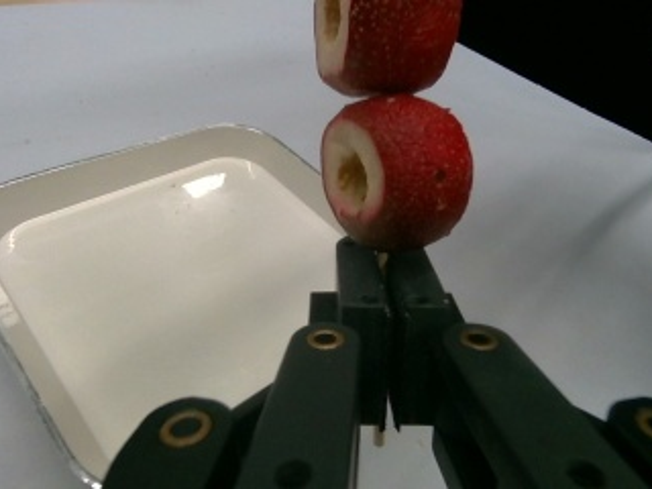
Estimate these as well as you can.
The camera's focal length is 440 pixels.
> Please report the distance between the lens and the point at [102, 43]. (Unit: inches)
12.7 inches
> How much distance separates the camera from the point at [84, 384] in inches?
5.9 inches
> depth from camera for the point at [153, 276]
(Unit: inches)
7.4 inches
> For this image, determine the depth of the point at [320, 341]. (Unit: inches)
2.9 inches
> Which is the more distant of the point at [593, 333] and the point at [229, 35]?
The point at [229, 35]
